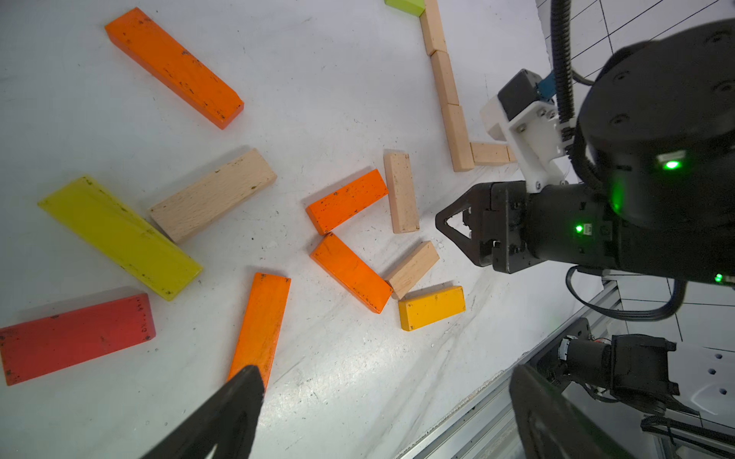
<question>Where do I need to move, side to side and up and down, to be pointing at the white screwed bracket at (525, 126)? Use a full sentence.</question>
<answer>The gripper is lined up with the white screwed bracket at (525, 126) once it moves 4.7 inches right and 2.5 inches up.</answer>
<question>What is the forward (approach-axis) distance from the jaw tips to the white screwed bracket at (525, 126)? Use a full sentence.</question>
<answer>The white screwed bracket at (525, 126) lies ahead of the gripper tips, along the gripper axis, by 6.4 inches.</answer>
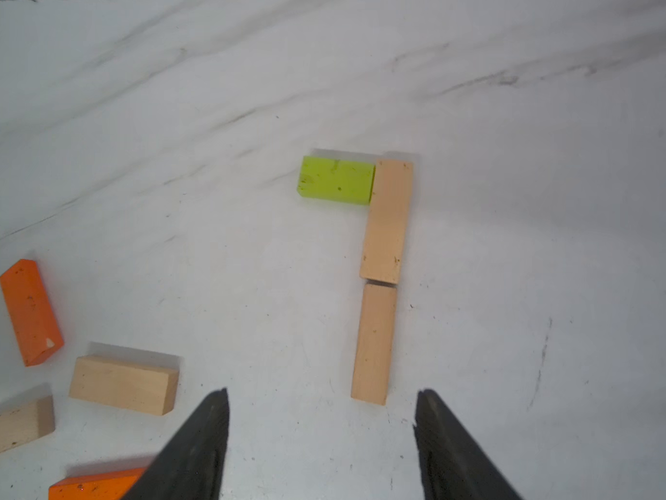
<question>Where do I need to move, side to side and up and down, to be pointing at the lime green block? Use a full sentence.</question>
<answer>The gripper is lined up with the lime green block once it moves 0.4 inches right and 0.0 inches up.</answer>
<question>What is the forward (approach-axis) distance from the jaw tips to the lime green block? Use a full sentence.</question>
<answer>The lime green block lies ahead of the gripper tips, along the gripper axis, by 7.2 inches.</answer>
